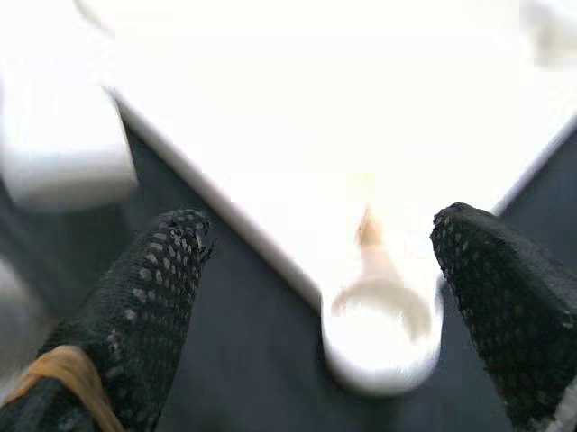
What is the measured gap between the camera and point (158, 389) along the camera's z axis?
6.4cm

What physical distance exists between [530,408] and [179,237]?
0.076 m

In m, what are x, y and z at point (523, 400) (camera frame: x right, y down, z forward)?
(0.043, 0.034, 0.065)

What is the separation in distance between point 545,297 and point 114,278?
75mm

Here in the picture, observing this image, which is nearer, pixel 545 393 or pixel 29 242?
pixel 545 393

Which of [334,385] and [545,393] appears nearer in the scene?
[545,393]

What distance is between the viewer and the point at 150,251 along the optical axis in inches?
2.85

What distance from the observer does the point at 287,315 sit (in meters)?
0.155

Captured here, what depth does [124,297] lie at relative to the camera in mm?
62

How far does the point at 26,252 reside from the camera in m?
0.194

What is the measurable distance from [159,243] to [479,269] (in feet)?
0.224

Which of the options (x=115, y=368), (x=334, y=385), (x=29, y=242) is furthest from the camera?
(x=29, y=242)

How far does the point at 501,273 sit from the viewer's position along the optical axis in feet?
0.232

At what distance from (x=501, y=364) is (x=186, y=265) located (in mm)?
68

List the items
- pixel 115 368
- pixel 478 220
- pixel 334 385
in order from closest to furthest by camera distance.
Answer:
1. pixel 115 368
2. pixel 478 220
3. pixel 334 385

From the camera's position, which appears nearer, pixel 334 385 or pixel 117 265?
pixel 117 265

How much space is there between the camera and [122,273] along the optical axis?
2.66 inches

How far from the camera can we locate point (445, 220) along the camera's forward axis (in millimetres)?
92

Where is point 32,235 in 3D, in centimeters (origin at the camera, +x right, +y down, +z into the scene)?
(-13.6, 1.1, 19.5)

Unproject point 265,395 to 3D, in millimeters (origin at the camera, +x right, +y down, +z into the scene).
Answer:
(-8, 72, 143)

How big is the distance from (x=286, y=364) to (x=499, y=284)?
0.326 feet

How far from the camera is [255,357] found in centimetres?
15.0
